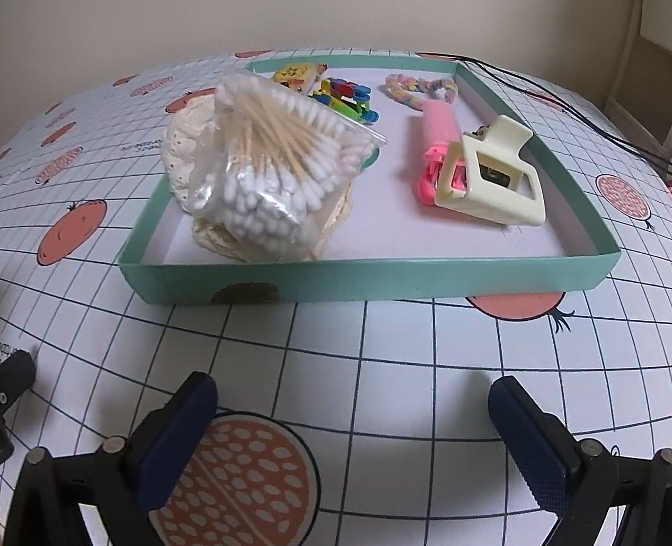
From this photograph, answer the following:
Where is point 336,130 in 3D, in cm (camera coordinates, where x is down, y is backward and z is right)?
(-6.5, -13.8, 0.0)

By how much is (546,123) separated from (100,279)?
41.1 cm

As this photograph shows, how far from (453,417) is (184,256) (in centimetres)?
14.5

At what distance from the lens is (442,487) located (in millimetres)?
89

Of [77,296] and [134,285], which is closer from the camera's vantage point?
[134,285]

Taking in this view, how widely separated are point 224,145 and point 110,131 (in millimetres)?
307

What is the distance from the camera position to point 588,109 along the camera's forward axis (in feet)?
1.075

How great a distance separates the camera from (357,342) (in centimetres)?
12.7

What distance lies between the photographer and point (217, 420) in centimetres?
10.7

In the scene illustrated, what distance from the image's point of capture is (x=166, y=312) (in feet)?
0.450

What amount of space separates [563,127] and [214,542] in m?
0.432

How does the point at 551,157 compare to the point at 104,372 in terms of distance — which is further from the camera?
the point at 551,157

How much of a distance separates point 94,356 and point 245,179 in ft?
0.368

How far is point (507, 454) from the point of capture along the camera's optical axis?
0.307ft

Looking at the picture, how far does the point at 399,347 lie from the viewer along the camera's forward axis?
125mm

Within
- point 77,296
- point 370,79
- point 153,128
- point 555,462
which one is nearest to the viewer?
point 555,462

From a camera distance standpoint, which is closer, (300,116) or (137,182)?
(300,116)

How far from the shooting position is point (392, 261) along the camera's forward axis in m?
0.116

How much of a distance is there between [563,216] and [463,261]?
100mm

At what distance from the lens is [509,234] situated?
15.9 centimetres

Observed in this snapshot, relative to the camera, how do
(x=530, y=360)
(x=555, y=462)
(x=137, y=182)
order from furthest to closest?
(x=137, y=182) → (x=530, y=360) → (x=555, y=462)

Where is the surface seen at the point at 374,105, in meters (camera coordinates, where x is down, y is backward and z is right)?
(-0.148, -0.260, 0.033)

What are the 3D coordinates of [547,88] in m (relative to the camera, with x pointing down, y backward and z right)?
(-0.286, -0.359, 0.318)
